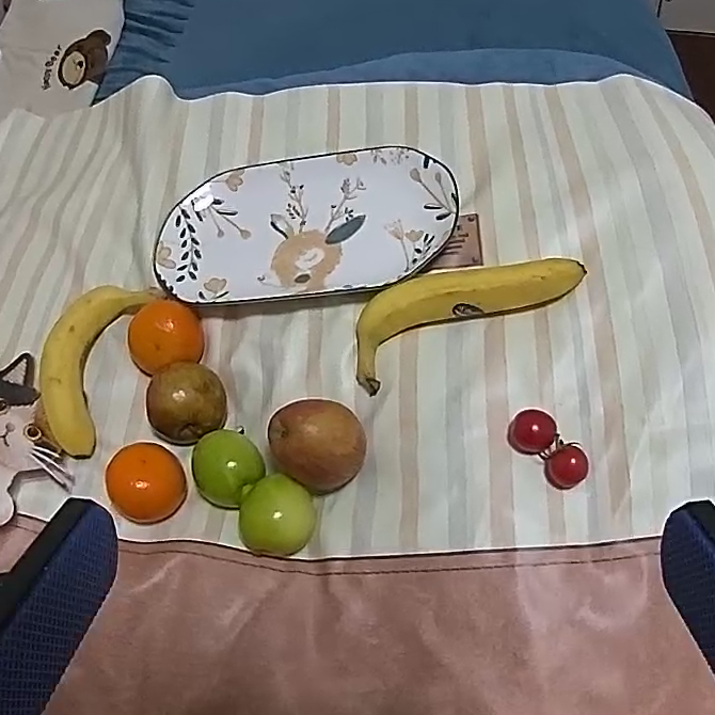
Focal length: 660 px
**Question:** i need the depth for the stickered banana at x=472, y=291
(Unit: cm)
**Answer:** Somewhere near 49.6 centimetres.

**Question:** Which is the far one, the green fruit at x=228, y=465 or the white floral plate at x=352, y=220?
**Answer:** Farther: the white floral plate

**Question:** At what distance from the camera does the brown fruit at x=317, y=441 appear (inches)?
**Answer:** It's about 18.0 inches away.

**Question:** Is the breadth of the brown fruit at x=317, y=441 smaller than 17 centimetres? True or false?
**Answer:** True.

